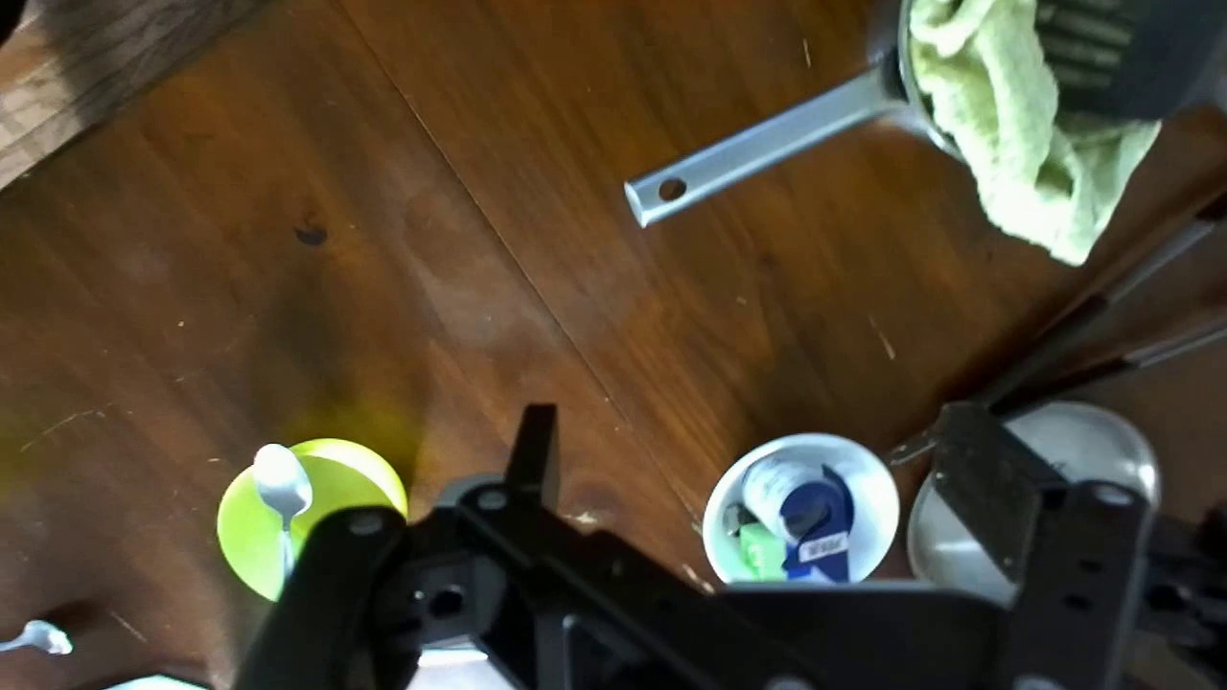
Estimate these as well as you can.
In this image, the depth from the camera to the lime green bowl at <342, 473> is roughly 19.1 inches.
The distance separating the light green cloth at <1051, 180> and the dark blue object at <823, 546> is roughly 10.0 inches.
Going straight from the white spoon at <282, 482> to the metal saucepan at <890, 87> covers 16.3 inches.
